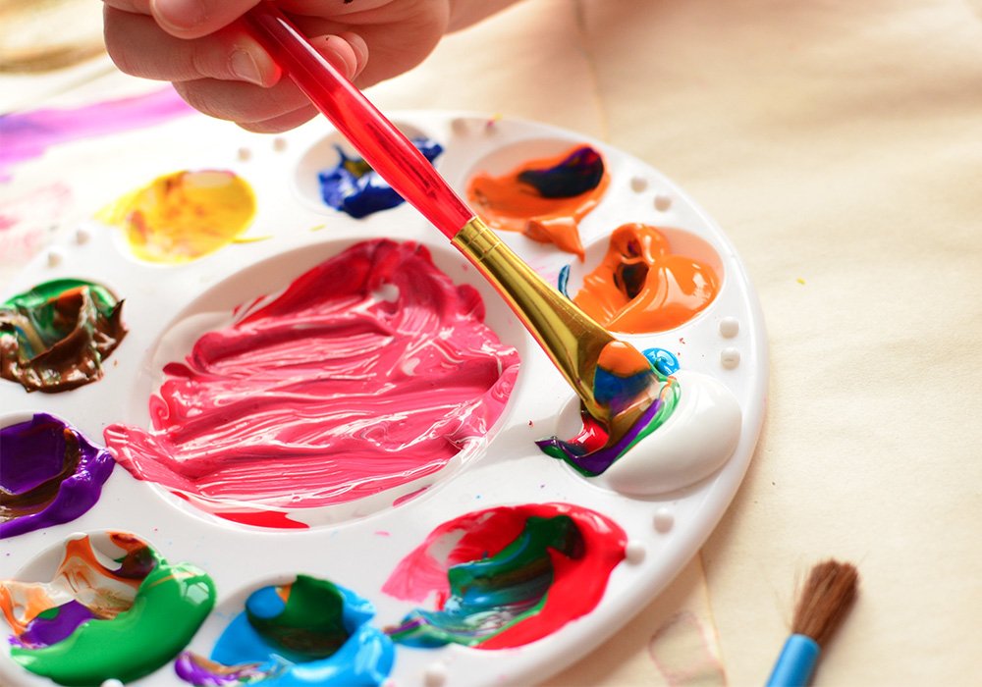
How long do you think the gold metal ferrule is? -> About 1.7 inches
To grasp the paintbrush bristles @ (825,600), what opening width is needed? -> About 0.3 inches
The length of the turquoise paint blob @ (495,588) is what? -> About 1.4 inches
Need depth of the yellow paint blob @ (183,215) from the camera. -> About 13.6 inches
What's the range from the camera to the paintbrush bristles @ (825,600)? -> About 9.8 inches
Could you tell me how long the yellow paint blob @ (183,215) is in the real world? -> About 1.4 inches
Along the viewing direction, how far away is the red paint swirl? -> About 12.0 inches
